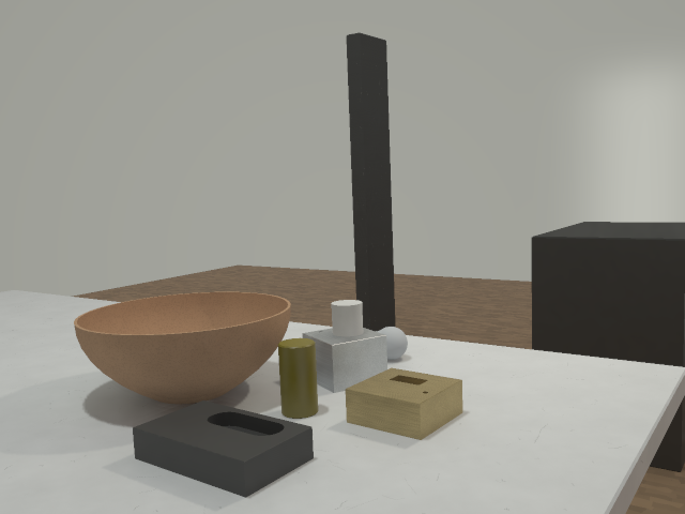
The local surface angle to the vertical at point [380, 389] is 90°.
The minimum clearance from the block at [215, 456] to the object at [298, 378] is 2.5 inches.
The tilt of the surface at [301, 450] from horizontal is 90°.
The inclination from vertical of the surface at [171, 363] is 26°.
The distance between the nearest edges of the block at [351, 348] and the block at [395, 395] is 2.2 inches.
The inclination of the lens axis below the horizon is 7°.
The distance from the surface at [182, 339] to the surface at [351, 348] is 7.9 inches.
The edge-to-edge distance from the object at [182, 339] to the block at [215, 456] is 1.2 inches.
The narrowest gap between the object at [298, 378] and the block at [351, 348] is 1.9 inches.
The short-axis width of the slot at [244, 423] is 1.3 inches.
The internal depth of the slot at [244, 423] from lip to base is 0.5 inches.
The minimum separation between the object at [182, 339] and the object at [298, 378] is 0.8 inches.
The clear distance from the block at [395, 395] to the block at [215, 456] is 3.3 inches.
